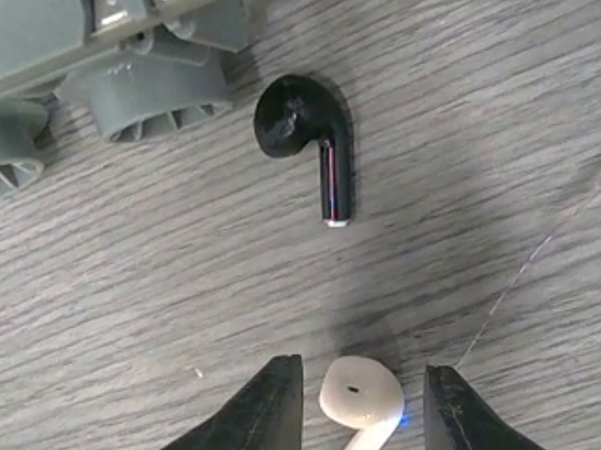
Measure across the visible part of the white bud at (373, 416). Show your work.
Physical span ≈ 1.5 cm
Edge pixels: (335, 423), (404, 411)
Apparent span = √((404 − 335)² + (423 − 411)²) = 70 px
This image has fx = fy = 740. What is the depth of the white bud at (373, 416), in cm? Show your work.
Depth = focal length × physical span ÷ apparent span = 740 × 1.5 ÷ 70 = 15.9 cm
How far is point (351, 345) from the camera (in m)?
0.164
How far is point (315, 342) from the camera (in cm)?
16.6
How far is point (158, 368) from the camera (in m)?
0.177
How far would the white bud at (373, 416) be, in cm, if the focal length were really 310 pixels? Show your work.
Depth = focal length × physical span ÷ apparent span = 310 × 1.5 ÷ 70 = 6.6 cm
